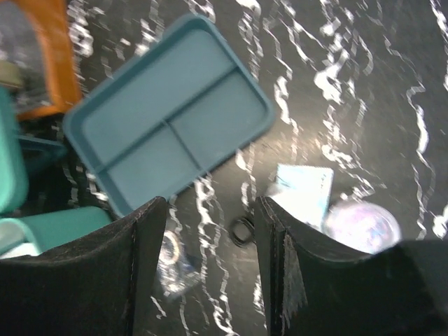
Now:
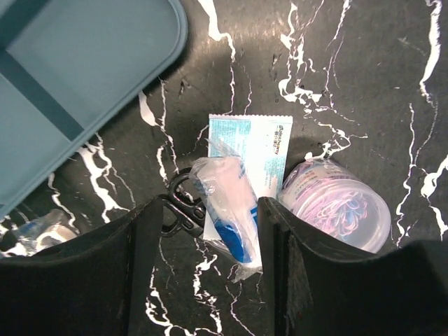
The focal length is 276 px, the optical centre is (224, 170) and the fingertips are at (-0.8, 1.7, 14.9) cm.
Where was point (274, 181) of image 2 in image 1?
[320, 212]
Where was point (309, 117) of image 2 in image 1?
[344, 171]
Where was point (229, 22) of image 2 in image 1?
[294, 113]
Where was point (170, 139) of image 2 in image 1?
[253, 179]
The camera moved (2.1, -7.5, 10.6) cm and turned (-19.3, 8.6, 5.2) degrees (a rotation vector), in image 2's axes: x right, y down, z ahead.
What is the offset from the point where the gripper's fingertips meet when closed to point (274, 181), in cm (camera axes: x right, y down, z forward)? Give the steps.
Same point in image 1: (320, 212)
Lens distortion: small
Without the rotation = (320, 212) rotated by (19.3, -8.6, -5.2) degrees = (275, 111)
Parallax in y = 111 - 181 = -70 px
Pixels from centre = 111 - 170 = -59 px
Depth = (focal length * move down - pixels from centre * move ahead) / parallax = (276 * (-7.5) - (-59) * 10.6) / (-70) = (-2070 - (-625.4)) / (-70) = -1444.6 / (-70) = 20.6 cm
Right of the camera = (x - centre x) * depth / focal length = (274 - 224) * 20.6 / 276 = 3.7 cm
Down from the camera = (y - centre y) * depth / focal length = (181 - 170) * 20.6 / 276 = 0.8 cm
Offset = (right, down, depth) - fingertips = (3.7, 0.8, 20.6) - (-0.8, 1.7, 14.9) = (4.5, -0.9, 5.7) cm
Would the fingertips close on that exact spot? no
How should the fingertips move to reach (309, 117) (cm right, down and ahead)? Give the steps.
Same point in image 1: (344, 171)
Lens distortion: small
Without the rotation = (344, 171) rotated by (19.3, -8.6, -5.2) degrees = (298, 68)
Parallax in y = 68 - 117 = -49 px
Pixels from centre = 68 - 170 = -102 px
Depth = (focal length * move down - pixels from centre * move ahead) / parallax = (276 * (-7.5) - (-102) * 10.6) / (-49) = (-2070 - (-1081.2)) / (-49) = -988.8 / (-49) = 20.2 cm
Right of the camera = (x - centre x) * depth / focal length = (309 - 224) * 20.2 / 276 = 6.2 cm
Down from the camera = (y - centre y) * depth / focal length = (117 - 170) * 20.2 / 276 = -3.9 cm
Offset = (right, down, depth) - fingertips = (6.2, -3.9, 20.2) - (-0.8, 1.7, 14.9) = (7.0, -5.6, 5.3) cm
Would the fingertips close on that exact spot? no
